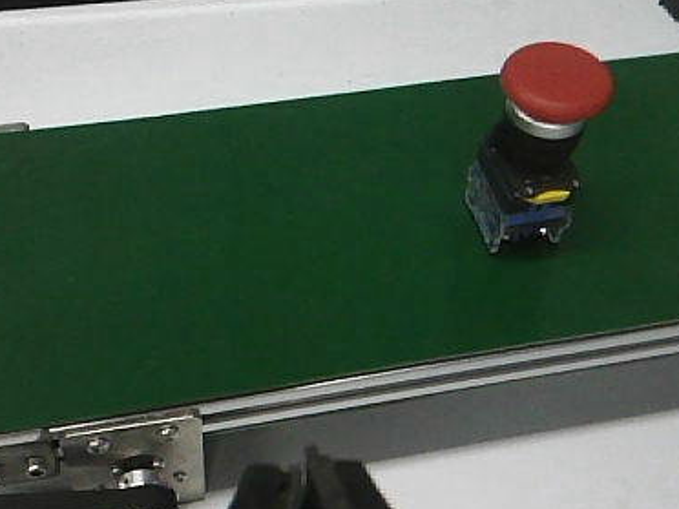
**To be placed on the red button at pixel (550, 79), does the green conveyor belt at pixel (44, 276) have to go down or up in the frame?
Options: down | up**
up

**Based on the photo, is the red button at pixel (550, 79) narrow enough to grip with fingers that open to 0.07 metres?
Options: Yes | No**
Yes

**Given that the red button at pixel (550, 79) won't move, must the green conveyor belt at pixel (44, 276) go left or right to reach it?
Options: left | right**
right

